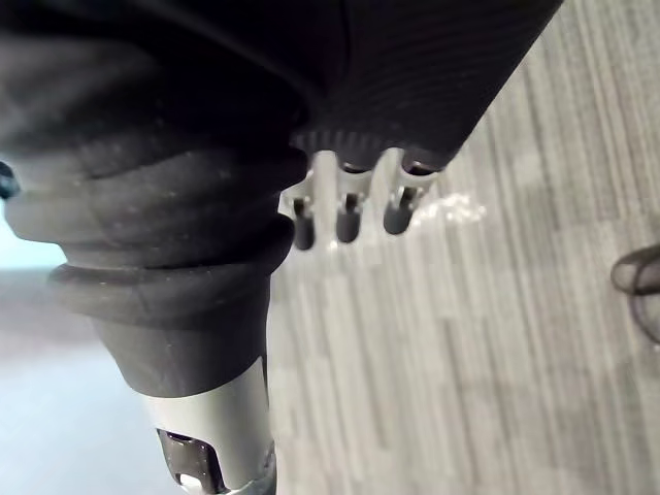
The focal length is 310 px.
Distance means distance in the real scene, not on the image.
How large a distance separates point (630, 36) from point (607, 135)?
0.441ft

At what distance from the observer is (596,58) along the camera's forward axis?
443mm

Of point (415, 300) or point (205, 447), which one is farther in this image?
point (415, 300)

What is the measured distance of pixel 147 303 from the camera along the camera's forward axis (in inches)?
2.06

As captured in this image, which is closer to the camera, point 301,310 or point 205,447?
point 205,447

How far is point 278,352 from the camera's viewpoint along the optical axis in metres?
0.939

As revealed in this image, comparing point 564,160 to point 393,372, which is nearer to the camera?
point 564,160

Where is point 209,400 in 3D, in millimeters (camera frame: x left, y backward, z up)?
(23, -65, -29)

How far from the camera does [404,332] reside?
671mm

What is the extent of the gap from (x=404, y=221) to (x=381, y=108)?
10.4cm

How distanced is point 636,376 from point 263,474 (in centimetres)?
60.9

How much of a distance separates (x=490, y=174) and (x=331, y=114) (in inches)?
22.60

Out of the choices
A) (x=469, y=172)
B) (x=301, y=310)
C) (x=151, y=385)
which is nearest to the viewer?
(x=151, y=385)

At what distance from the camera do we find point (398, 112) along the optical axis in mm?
77

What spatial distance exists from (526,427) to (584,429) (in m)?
0.082

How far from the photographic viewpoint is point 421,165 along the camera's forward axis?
119 millimetres

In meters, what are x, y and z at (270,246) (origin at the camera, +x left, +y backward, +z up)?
(0.010, -0.062, 0.003)

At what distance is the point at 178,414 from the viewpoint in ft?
0.212

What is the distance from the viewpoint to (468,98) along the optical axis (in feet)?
0.247

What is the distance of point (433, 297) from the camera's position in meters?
0.630

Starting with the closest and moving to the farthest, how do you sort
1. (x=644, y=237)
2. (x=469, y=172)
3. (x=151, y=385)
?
(x=151, y=385) < (x=644, y=237) < (x=469, y=172)

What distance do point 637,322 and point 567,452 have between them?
23.8 centimetres

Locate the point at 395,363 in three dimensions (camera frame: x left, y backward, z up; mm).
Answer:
(-164, -690, -231)
